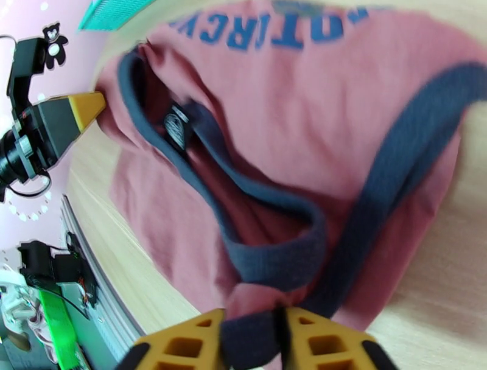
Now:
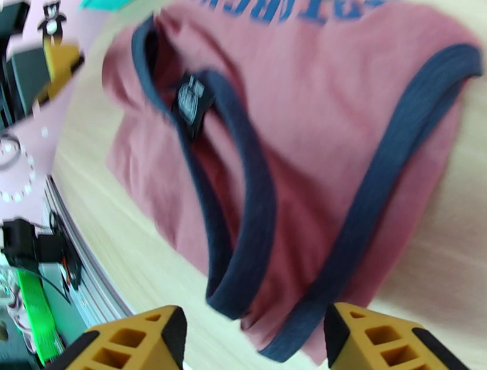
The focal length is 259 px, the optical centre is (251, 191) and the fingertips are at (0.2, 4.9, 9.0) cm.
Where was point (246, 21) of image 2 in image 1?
[222, 50]
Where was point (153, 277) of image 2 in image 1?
[158, 304]
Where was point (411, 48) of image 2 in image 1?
[397, 76]
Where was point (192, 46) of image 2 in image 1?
[175, 78]
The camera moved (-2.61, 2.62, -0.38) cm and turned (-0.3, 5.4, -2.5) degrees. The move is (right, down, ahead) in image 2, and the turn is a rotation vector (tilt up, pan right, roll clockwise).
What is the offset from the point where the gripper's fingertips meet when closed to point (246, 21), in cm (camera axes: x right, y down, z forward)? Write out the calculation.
Match in image 1: (222, 50)
Lens distortion: small
Without the rotation = (222, 50) rotated by (0.3, -5.4, 2.5) degrees = (203, 45)
Parallax in x = 203 − 246 = -43 px
Pixels from centre = 203 − 251 = -48 px
Depth = (focal length × move right − pixels from centre × move ahead) ÷ parallax = (259 × (-2.61) − (-48) × (-0.38)) ÷ (-43) = (-675.99 − 18.24) ÷ (-43) = -694.23 ÷ (-43) = 16.1 cm
Right of the camera ≈ -0.4 cm
Down from the camera ≈ -12.9 cm
From the fingertips = (right, down, depth) − fingertips = (-0.4, -12.9, 16.1) − (0.2, 4.9, 9.0) = (-0.6, -17.8, 7.1) cm
Would closing now pinch that exact spot? no
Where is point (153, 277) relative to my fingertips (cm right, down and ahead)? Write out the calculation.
Match in image 1: (158, 304)
Lens distortion: too large to triangulate
Depth by eye ≈ 22.7 cm
Right of the camera ≈ -9.5 cm
Down from the camera ≈ 8.3 cm
From the fingertips = (right, down, depth) − fingertips = (-9.5, 8.3, 22.7) − (0.2, 4.9, 9.0) = (-9.7, 3.4, 13.7) cm
Would closing now pinch that exact spot? no
